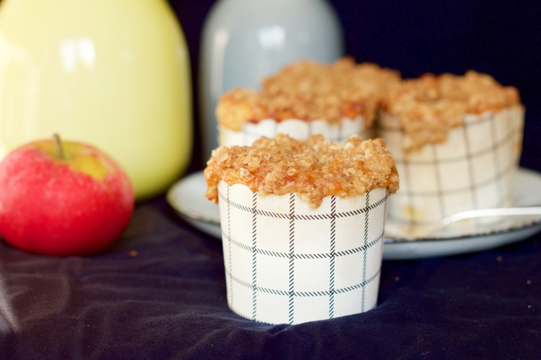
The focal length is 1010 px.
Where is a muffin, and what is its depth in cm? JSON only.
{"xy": [302, 225], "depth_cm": 39.9}
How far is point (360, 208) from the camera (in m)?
0.405
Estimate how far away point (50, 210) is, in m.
0.479
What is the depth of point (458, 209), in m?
0.540
